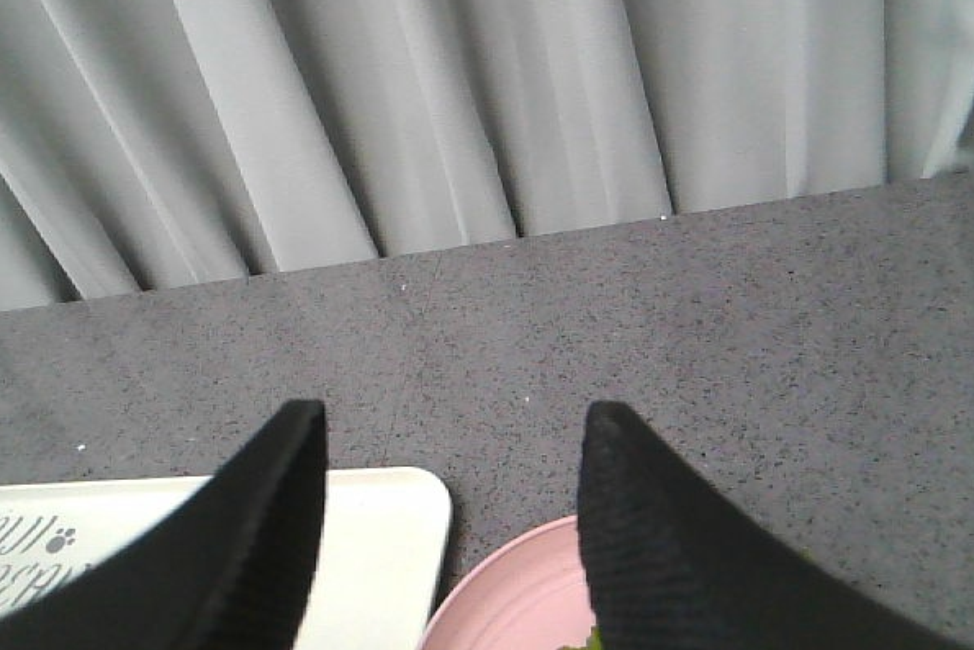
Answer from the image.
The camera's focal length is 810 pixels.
1. I need to line up with the pink plate. How far sideways? Roughly is fine.
Right: 1 inch
2. How far should the end effector advance along its axis to be level with the pink plate? Roughly is fine.
8 inches
3. Point the gripper at the pink plate: going by the camera picture, up or down?
Down
